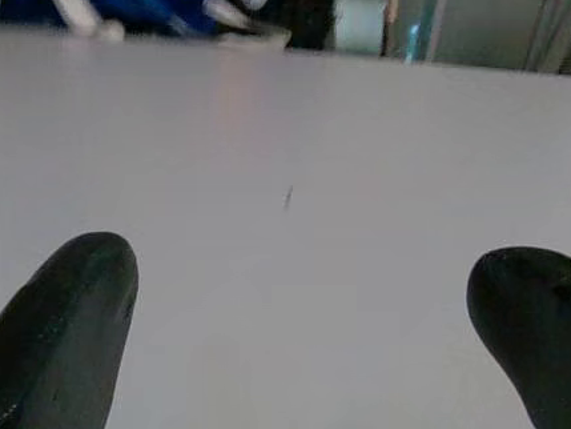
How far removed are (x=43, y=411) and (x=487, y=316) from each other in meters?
0.076

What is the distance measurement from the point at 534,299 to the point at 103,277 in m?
0.068

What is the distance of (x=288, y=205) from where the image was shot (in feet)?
0.997

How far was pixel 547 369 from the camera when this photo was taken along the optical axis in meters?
0.084

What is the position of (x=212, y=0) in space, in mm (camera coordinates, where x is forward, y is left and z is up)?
(864, 117, 339)

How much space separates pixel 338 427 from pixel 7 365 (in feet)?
0.415

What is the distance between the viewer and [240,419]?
0.166m

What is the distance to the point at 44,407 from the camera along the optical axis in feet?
0.202

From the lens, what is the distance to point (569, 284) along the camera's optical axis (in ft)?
0.267

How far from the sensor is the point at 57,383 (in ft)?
0.212

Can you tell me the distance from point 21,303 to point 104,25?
0.787 metres

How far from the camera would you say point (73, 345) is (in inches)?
2.74

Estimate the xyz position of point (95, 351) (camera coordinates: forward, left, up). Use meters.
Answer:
(0.078, 0.028, -0.020)

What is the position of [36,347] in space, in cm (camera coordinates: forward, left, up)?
(6.3, 3.0, -1.6)

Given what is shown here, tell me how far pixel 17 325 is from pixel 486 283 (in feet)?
0.256

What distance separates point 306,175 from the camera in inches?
13.54

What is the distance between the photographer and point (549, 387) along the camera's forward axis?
0.085 metres
